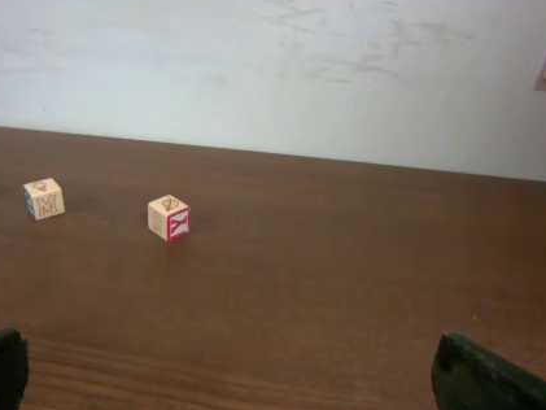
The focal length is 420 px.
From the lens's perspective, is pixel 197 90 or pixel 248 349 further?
pixel 197 90

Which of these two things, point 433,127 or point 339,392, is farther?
point 433,127

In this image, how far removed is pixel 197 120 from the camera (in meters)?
0.613

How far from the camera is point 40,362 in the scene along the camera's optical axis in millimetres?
274

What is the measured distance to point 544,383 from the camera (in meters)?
0.075

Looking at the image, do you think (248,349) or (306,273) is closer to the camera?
(248,349)

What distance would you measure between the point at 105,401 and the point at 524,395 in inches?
10.03

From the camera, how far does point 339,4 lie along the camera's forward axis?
535 millimetres

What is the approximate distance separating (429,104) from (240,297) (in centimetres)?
40.3

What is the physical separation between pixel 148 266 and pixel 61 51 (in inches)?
14.97

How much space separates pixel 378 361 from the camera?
1.047 feet

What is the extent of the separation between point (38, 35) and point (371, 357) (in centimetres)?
58.0

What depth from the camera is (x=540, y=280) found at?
434 mm

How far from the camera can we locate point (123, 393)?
26.5 centimetres

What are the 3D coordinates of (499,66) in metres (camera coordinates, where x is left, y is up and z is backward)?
(-0.291, 0.179, -0.571)

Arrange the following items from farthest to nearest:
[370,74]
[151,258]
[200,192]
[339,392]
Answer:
[370,74] > [200,192] > [151,258] > [339,392]

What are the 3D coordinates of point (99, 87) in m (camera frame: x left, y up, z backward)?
(0.254, 0.172, -0.589)

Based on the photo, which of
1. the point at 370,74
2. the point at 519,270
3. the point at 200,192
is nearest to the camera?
the point at 519,270

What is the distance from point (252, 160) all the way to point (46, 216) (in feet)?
0.949

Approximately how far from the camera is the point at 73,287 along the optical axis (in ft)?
1.113

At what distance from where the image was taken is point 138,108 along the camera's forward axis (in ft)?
1.981

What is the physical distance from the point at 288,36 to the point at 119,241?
0.344m

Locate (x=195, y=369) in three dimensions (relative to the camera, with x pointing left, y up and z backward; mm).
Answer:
(54, -114, -289)
